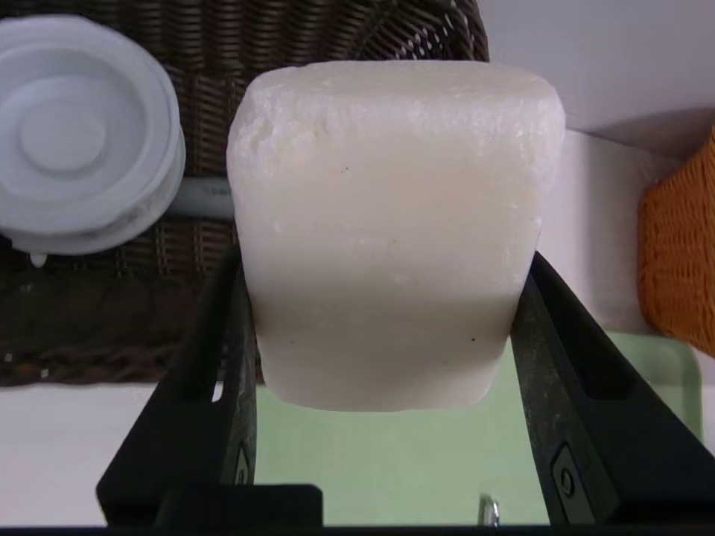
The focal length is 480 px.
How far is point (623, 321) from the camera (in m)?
0.40
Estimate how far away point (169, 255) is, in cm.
27.6
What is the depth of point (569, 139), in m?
0.40
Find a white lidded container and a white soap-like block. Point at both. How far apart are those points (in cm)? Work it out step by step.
White lidded container: at (51, 134), depth ≈ 23.0 cm
White soap-like block: at (384, 222), depth ≈ 8.6 cm
Gap in the image plane ≈ 15.6 cm
Depth gap = 23.0 − 8.6 = 14.4 cm
Straight-line distance = √(gap in the image plane² + depth gap²) = √(15.6² + 14.4²) = 21.2 cm
